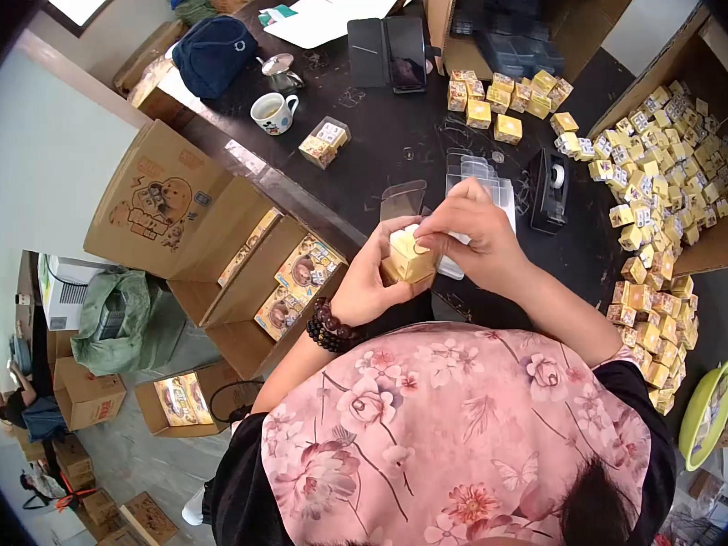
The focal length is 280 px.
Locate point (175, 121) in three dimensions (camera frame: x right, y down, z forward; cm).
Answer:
(-131.2, -104.8, 138.2)

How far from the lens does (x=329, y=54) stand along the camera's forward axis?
0.544 m

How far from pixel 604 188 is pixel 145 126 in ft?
4.390

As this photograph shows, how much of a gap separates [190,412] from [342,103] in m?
1.172

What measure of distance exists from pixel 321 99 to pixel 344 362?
553 millimetres

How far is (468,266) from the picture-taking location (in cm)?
24.3

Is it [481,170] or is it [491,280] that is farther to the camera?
[481,170]

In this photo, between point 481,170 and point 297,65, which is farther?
point 297,65

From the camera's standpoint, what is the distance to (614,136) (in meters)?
0.385

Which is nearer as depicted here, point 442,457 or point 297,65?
point 442,457

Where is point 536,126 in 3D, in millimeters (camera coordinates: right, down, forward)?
(374, -324, 461)

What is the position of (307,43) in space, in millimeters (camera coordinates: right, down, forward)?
(-145, -563, 502)

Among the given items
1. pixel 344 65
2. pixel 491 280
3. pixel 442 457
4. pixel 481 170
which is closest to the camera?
pixel 442 457

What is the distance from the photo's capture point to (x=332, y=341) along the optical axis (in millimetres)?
312

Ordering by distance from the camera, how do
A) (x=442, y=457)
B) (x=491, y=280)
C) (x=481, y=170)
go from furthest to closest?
(x=481, y=170) → (x=491, y=280) → (x=442, y=457)

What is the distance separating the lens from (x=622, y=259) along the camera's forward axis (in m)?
0.409

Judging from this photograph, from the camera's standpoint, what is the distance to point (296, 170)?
0.519 m

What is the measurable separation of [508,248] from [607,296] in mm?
421

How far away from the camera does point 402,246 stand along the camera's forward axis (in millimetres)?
299

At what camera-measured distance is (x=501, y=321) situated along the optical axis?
1.931ft

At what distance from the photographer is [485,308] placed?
0.591 meters

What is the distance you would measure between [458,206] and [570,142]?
1.409 feet

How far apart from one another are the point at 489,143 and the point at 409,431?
0.523 metres
